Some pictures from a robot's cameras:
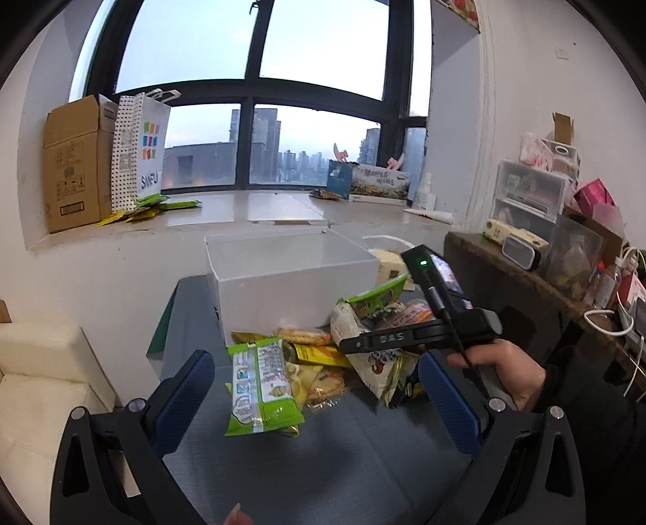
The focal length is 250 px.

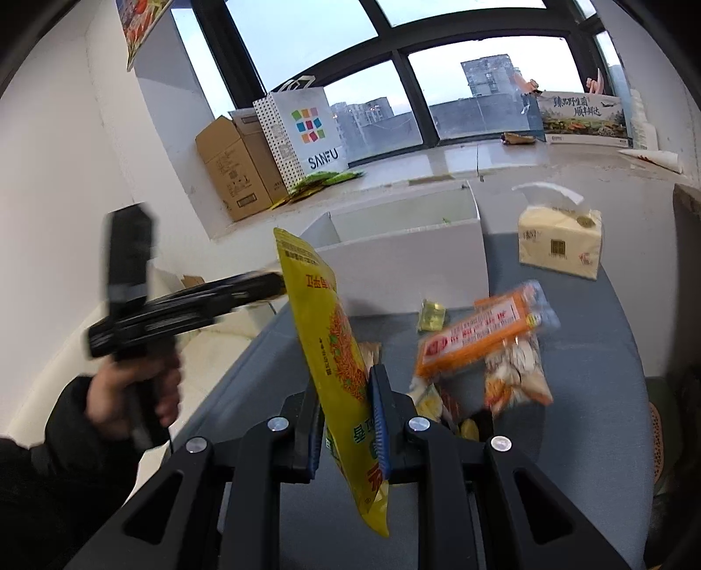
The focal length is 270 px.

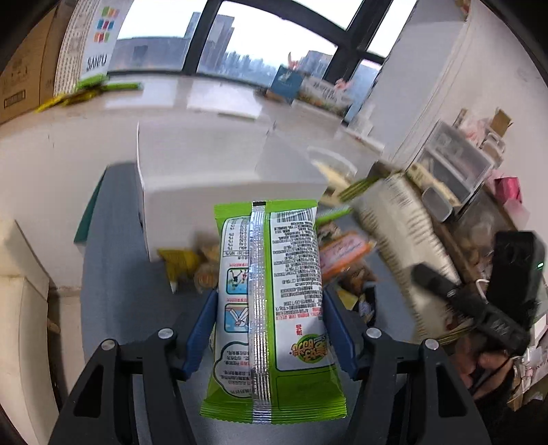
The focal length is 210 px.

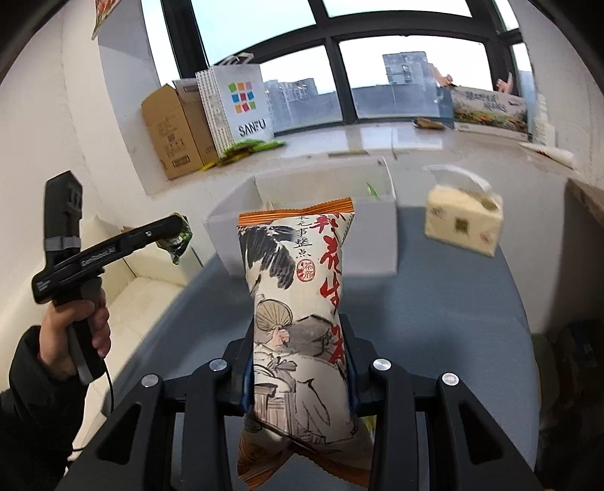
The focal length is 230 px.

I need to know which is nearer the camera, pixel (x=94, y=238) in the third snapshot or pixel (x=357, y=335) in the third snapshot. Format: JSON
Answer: {"answer": "pixel (x=357, y=335) in the third snapshot"}
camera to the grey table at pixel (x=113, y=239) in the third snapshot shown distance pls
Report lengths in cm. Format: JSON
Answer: {"answer_cm": 25.3}
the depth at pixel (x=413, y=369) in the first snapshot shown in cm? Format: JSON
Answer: {"answer_cm": 30.2}
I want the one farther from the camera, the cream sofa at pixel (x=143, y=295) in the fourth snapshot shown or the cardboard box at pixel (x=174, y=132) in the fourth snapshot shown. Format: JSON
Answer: {"answer": "cream sofa"}
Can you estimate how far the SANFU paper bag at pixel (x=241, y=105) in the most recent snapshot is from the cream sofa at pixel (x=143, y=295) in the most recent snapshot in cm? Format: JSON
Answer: {"answer_cm": 95.5}
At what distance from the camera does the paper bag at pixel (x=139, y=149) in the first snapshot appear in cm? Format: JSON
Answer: {"answer_cm": 56.5}
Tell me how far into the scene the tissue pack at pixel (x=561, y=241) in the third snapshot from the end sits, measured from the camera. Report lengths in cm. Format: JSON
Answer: {"answer_cm": 27.6}
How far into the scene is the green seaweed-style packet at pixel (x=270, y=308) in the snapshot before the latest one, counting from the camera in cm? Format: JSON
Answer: {"answer_cm": 10.7}
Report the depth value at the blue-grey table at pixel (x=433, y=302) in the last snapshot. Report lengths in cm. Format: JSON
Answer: {"answer_cm": 26.2}
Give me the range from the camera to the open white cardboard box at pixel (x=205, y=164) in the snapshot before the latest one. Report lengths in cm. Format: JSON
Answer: {"answer_cm": 41.3}
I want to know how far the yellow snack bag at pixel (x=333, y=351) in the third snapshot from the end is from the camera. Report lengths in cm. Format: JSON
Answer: {"answer_cm": 9.6}
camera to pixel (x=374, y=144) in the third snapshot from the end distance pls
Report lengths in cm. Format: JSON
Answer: {"answer_cm": 99.5}
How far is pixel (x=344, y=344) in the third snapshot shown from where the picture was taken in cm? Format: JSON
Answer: {"answer_cm": 7.6}
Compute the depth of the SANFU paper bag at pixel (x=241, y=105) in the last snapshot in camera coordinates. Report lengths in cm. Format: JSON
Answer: {"answer_cm": 78.2}
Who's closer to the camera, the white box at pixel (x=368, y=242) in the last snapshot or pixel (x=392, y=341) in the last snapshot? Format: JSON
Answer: {"answer": "pixel (x=392, y=341) in the last snapshot"}
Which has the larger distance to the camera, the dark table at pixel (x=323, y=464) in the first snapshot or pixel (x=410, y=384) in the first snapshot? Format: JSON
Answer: {"answer": "pixel (x=410, y=384) in the first snapshot"}
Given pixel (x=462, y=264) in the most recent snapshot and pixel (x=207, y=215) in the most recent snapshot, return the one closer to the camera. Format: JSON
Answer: {"answer": "pixel (x=462, y=264) in the most recent snapshot"}
